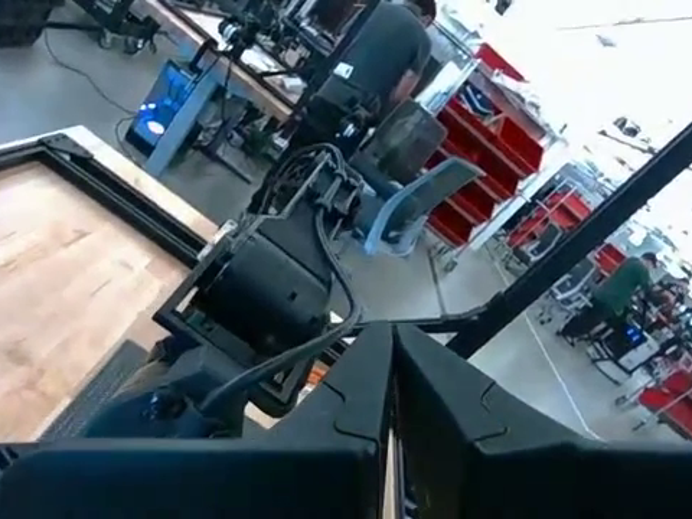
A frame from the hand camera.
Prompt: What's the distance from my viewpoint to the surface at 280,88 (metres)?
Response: 2.272 m

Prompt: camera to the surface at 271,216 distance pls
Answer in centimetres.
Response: 28.4 cm

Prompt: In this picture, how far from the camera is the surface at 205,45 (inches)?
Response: 78.1 in

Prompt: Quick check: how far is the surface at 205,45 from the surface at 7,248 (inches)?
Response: 66.8 in

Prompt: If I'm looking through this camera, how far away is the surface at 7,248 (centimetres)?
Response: 55.7 cm

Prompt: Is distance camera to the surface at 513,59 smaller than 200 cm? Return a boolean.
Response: false

